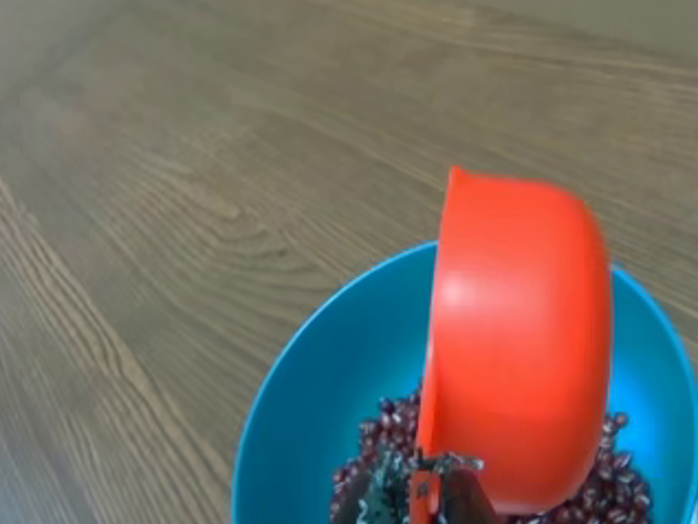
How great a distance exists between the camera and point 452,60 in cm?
54.9

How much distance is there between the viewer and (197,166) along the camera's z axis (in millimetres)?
614

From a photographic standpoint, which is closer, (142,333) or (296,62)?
(142,333)

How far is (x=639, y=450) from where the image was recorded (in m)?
0.265

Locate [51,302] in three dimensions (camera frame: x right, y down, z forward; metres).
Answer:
(-0.227, 0.031, 0.583)

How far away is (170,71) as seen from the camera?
2.442 ft

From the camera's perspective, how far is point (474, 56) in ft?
1.776

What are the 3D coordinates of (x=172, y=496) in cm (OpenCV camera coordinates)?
(-9.6, 13.0, 41.5)

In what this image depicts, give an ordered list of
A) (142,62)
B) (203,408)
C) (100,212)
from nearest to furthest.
1. (203,408)
2. (100,212)
3. (142,62)

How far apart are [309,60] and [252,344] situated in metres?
0.294

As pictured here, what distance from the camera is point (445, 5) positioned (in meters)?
0.602

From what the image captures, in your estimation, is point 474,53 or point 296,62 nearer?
point 474,53

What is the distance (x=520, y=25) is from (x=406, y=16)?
4.61 inches

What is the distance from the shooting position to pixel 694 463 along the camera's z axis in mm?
195

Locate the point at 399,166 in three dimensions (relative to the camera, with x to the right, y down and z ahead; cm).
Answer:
(3.7, -6.8, 50.1)

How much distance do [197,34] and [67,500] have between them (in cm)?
50.1

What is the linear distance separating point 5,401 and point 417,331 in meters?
0.353

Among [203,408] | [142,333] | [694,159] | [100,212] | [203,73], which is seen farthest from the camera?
[203,73]

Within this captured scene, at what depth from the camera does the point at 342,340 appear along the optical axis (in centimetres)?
30.8

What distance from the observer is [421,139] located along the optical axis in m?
0.507

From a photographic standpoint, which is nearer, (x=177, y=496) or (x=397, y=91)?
(x=177, y=496)

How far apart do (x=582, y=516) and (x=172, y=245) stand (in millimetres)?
389

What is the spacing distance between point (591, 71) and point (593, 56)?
1.6cm
